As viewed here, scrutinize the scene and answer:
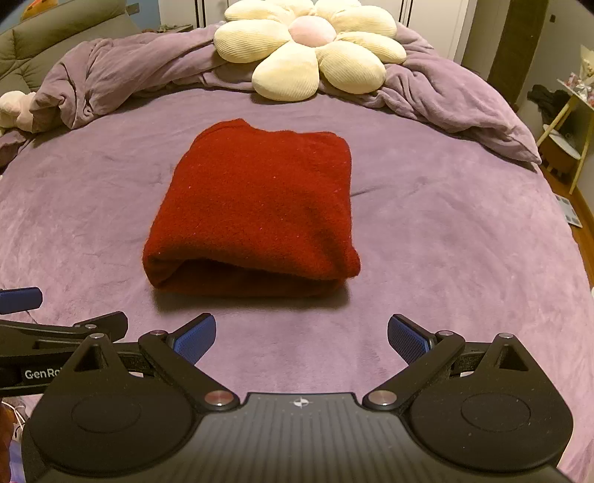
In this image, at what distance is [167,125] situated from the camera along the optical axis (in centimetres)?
54.2

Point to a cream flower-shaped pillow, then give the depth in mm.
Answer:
[307,48], 584 mm

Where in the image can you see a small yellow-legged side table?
(584,150)

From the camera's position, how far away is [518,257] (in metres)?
0.337

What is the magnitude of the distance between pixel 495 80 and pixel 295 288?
425.9 cm

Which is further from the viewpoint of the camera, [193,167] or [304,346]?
[193,167]

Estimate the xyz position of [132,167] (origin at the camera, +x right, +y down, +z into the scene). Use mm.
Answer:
(-334, -166, 451)

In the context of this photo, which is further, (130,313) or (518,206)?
(518,206)

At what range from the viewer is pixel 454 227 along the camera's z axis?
1.214ft

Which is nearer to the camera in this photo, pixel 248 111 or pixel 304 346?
pixel 304 346

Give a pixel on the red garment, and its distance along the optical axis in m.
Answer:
[256, 207], 0.260 m

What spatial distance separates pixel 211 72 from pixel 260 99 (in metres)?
0.195

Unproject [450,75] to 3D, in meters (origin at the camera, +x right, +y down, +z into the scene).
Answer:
(0.369, -0.437, 0.506)

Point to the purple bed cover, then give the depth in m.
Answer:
(445,260), 0.334 m

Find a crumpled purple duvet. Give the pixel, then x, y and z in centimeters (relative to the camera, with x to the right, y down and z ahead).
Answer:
(123, 70), at (-50.2, -50.6, 52.3)

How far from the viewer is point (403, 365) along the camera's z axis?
25.0 cm

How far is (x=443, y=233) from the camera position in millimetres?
363

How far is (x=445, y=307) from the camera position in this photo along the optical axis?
29.1 centimetres

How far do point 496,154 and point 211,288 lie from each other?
667 millimetres

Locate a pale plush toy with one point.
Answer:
(14,110)

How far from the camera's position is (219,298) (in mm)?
297

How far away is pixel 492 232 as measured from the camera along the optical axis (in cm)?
36.6

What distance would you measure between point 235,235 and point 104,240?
0.869 feet
